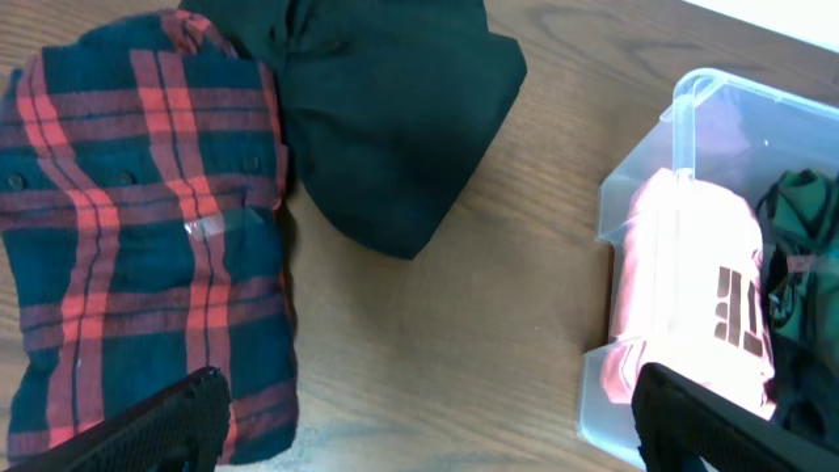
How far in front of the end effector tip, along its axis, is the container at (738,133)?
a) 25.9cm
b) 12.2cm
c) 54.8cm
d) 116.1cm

a

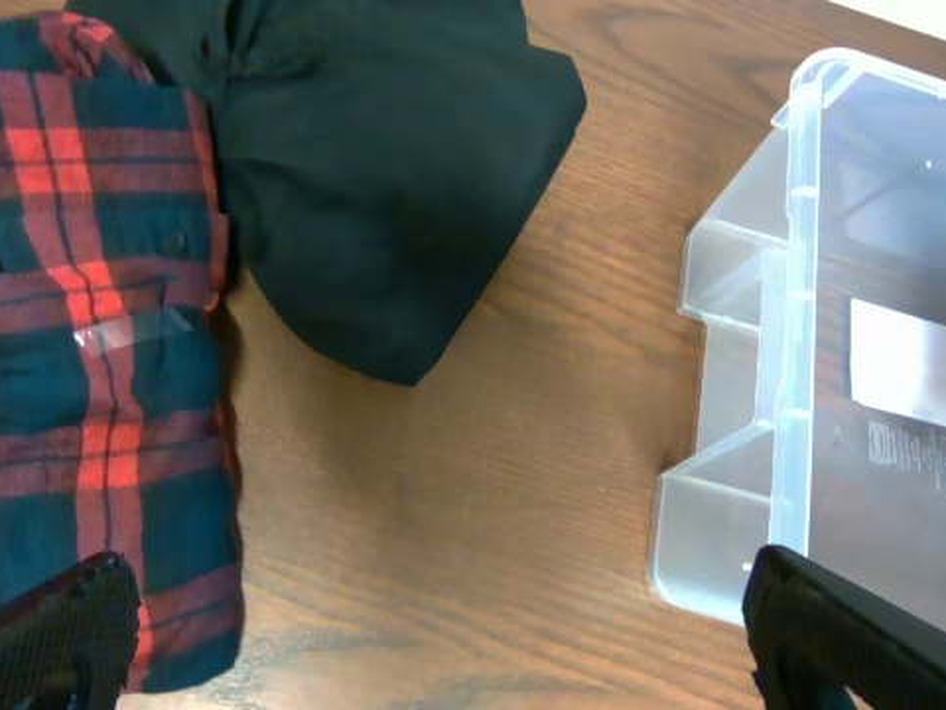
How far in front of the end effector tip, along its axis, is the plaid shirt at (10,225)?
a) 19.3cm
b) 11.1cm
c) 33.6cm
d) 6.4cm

a

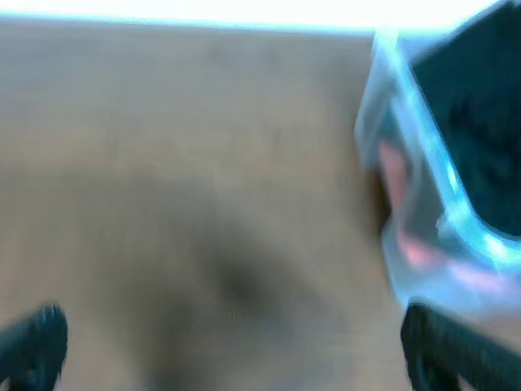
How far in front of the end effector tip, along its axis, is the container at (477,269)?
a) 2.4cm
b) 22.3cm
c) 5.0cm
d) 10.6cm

d

